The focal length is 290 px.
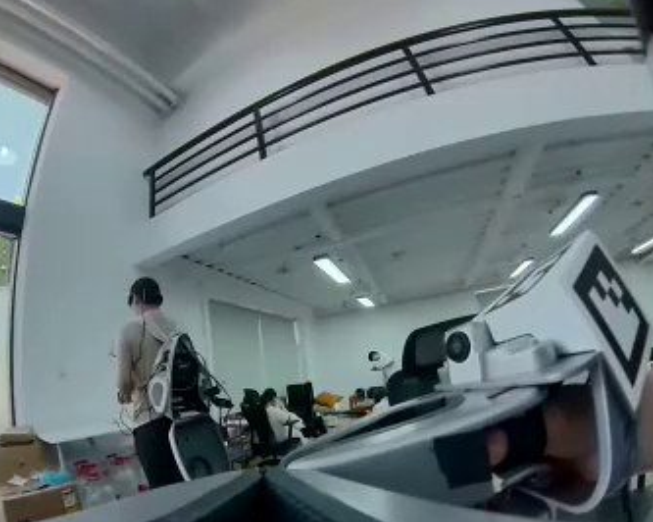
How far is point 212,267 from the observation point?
12.442 ft

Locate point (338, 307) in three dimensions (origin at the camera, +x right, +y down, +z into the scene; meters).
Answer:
(0.232, 0.854, 5.576)

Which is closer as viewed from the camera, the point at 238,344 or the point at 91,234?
the point at 91,234

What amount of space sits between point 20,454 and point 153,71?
429.2 centimetres

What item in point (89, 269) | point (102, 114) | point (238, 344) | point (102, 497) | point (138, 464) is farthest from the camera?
point (238, 344)

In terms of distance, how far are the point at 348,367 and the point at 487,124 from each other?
14.620 feet

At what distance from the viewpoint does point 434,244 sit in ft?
13.917

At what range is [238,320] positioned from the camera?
426.2 cm

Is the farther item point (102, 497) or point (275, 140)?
point (275, 140)

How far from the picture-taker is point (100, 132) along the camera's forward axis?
269.7 centimetres

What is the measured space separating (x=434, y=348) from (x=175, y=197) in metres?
2.988

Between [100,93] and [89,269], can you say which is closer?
[89,269]

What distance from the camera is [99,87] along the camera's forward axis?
2812 mm

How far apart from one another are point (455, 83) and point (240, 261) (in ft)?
9.814

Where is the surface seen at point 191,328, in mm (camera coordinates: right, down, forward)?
(-1587, 763, 3168)

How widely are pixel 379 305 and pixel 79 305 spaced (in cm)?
475.0

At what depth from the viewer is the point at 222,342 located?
378.4 cm

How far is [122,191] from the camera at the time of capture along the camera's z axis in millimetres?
2768

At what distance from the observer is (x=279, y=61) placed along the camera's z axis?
9.929 feet

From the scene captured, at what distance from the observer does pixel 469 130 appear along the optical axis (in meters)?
1.954

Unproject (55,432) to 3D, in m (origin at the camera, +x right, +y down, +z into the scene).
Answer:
(-1.821, 1.098, 1.245)

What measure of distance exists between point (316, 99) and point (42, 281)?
2.839 m

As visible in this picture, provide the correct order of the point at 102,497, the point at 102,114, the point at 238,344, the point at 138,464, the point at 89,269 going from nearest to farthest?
the point at 102,497
the point at 138,464
the point at 89,269
the point at 102,114
the point at 238,344
